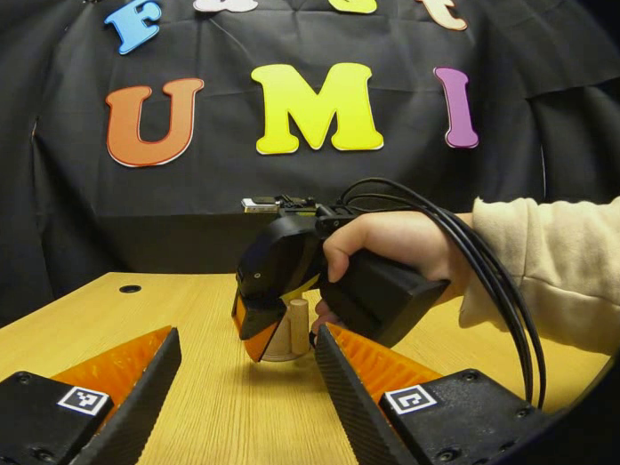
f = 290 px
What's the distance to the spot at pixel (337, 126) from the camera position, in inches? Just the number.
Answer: 28.9
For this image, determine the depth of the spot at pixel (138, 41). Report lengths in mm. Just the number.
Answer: 596
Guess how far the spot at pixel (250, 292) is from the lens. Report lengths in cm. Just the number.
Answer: 22.6
